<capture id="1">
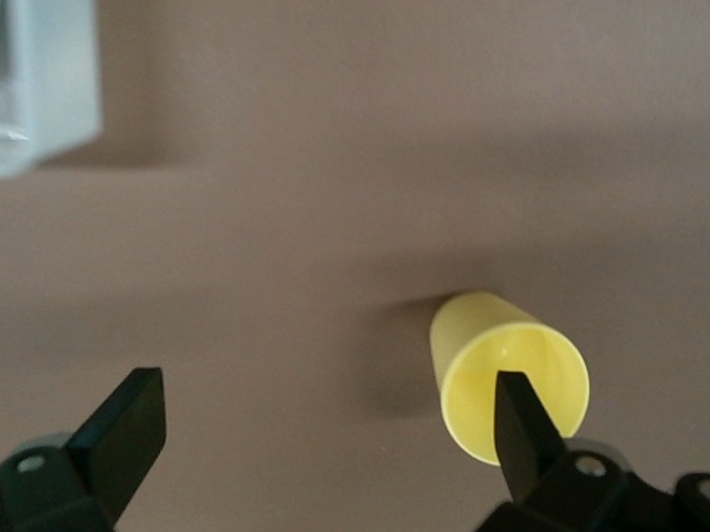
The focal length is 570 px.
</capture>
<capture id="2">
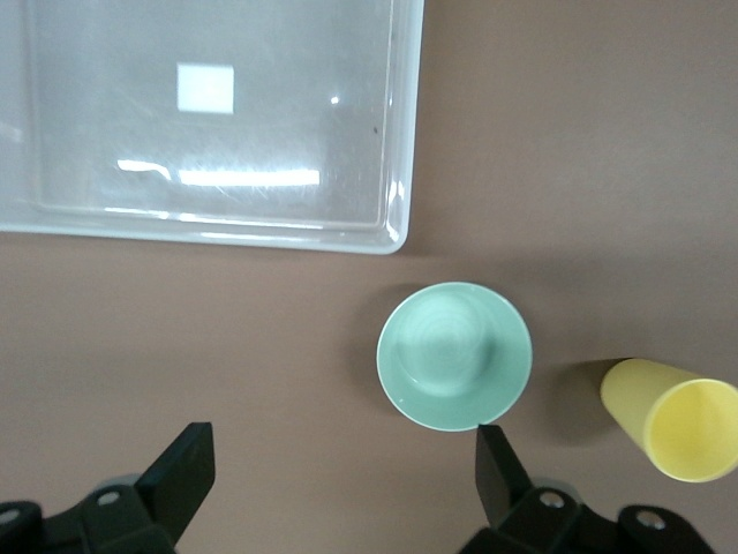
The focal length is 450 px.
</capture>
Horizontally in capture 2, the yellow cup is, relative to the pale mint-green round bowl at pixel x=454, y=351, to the right.
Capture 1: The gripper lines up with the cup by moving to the right.
